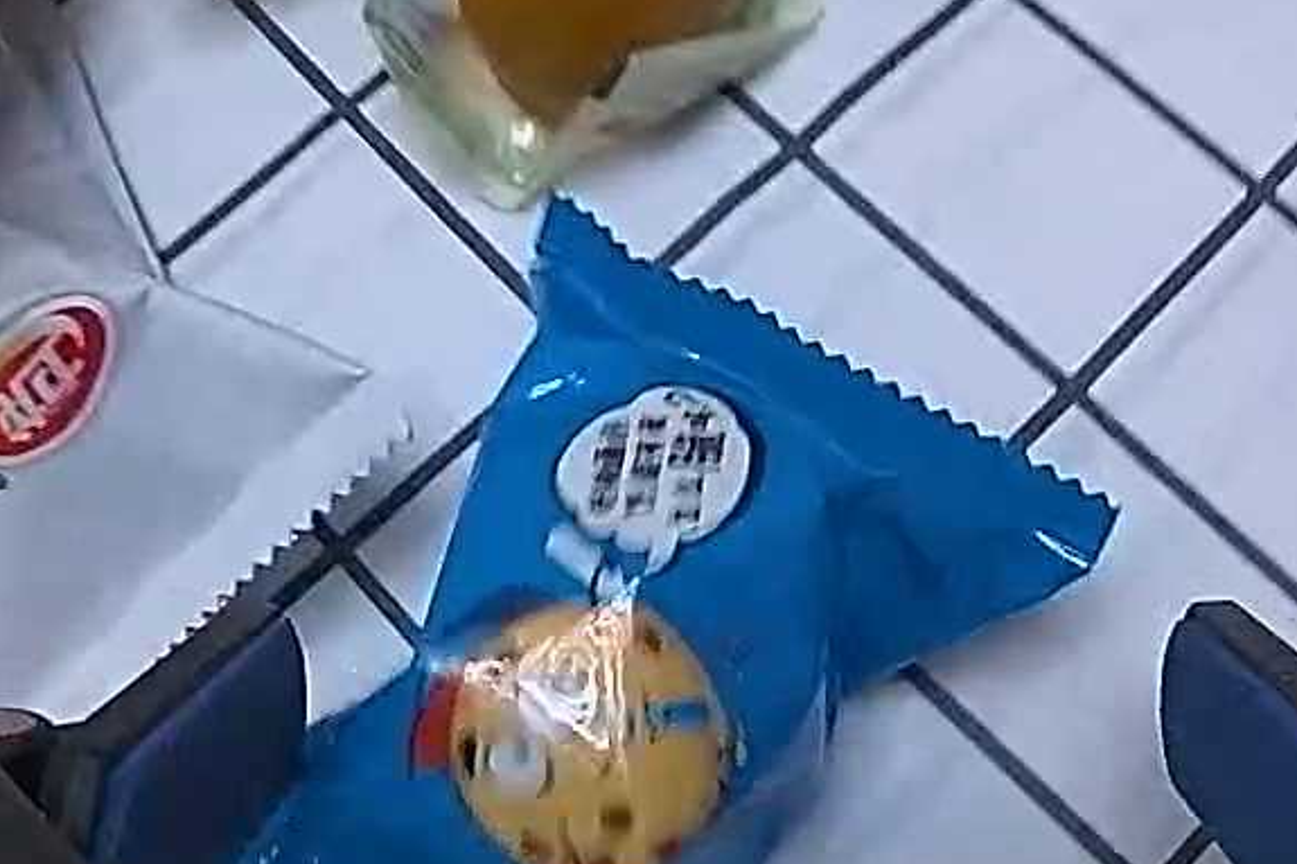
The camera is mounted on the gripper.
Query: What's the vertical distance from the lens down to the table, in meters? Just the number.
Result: 0.192
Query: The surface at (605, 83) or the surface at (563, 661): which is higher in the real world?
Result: surface at (563, 661)
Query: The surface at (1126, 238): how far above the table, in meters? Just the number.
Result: 0.000
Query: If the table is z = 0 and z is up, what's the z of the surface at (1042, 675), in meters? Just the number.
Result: 0.000
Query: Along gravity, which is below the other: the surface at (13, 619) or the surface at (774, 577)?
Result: surface at (13, 619)
